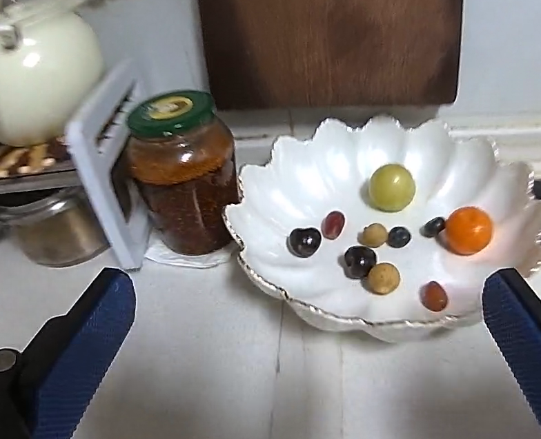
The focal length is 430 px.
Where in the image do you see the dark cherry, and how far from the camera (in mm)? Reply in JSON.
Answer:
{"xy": [305, 241], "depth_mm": 382}

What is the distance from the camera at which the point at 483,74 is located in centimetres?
42.0

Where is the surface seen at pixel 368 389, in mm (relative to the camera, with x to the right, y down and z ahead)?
(68, 127, 290)

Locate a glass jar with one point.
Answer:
(183, 186)

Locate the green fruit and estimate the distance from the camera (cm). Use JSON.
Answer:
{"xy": [391, 187], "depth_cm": 40.7}

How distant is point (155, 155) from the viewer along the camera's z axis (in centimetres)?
35.2

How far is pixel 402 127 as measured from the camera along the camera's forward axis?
45.3 cm

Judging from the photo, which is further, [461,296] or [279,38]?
[279,38]

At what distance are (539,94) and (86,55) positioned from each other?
1.686 feet

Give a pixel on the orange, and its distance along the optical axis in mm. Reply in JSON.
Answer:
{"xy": [467, 229], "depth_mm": 346}

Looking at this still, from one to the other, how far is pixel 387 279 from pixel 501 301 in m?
0.25

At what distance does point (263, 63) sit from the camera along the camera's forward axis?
41.3 cm

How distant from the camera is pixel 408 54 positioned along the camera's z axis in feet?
1.26

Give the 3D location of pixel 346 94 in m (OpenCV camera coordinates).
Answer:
(0.078, -0.129, 0.423)

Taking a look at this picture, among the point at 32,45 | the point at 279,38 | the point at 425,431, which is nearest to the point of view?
the point at 425,431

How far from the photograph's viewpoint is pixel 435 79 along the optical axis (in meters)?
0.40

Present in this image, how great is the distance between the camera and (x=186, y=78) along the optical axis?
465 millimetres

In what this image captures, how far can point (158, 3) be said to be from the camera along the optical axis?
1.341 feet

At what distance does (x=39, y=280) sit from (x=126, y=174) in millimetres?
163

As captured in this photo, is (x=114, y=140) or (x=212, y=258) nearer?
(x=114, y=140)

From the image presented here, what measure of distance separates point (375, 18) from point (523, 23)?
0.596 feet

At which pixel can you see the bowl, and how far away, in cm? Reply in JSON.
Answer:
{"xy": [479, 165], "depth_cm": 40.2}
